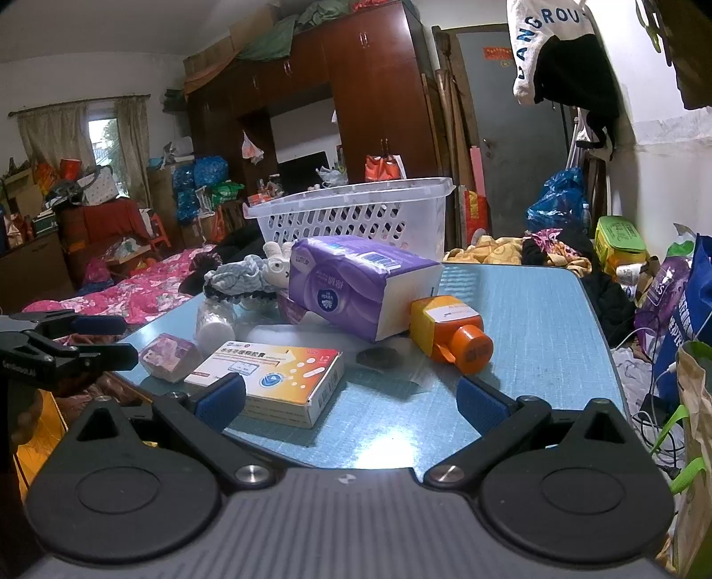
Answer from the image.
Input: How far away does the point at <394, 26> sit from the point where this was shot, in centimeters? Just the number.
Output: 197.5
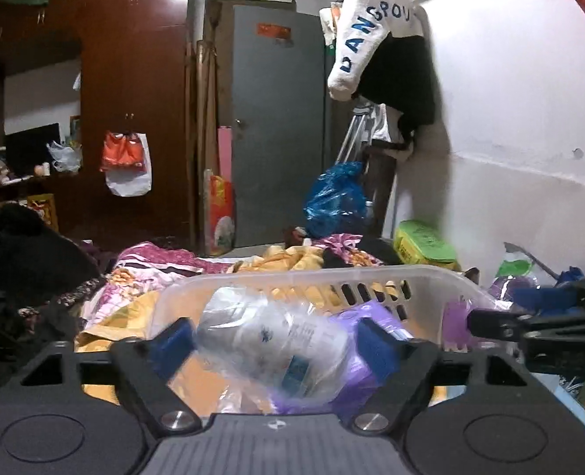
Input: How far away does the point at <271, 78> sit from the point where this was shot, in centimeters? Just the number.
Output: 239.9
